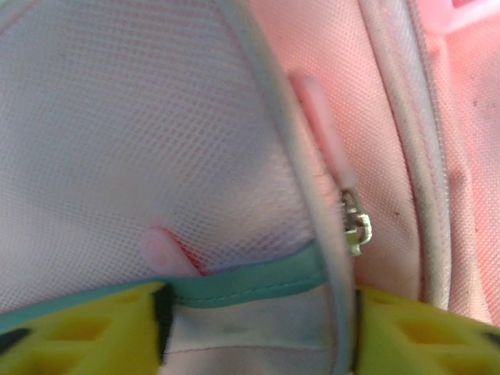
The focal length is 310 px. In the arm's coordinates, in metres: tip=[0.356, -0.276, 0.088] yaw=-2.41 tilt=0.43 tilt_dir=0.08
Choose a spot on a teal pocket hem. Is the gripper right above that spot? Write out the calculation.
Teal pocket hem: at (250, 285)
Where the gripper would land: (254, 298)
Offset right in the image ≈ 0.004 m
Offset up in the image ≈ 0.012 m
Image right, in the arm's axes = (cos(yaw), sin(yaw)) = (cos(-2.41), sin(-2.41)) = (-0.744, -0.668)
Image up, in the arm's axes = (-sin(yaw), cos(yaw)) = (0.668, -0.744)
Move = offset right × image right + offset up × image up = 0.004 × (-0.744, -0.668) + 0.012 × (0.668, -0.744) = (0.005, -0.012) m
Target = tip + move = (0.356, -0.276) + (0.005, -0.012) = (0.361, -0.288) m
Length of the move = √(0.005² + (-0.012)²) = 0.013 m
Lined up (within 0.02 m)? 0.013 < 0.02, so yes
